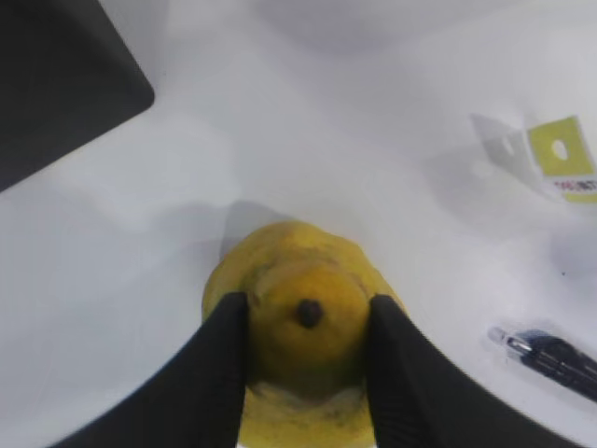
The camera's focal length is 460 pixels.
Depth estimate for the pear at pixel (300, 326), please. 9.9 centimeters
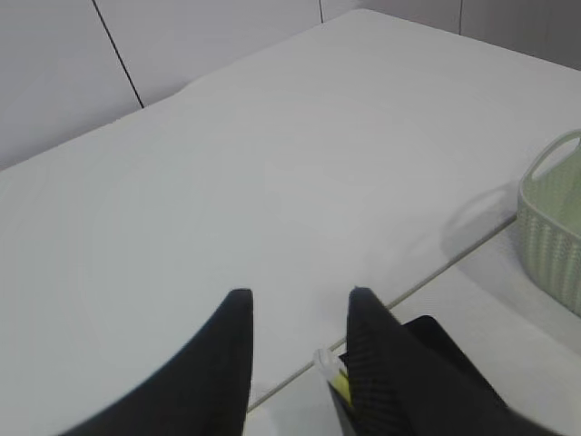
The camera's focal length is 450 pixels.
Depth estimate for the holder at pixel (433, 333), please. 26.3 centimeters
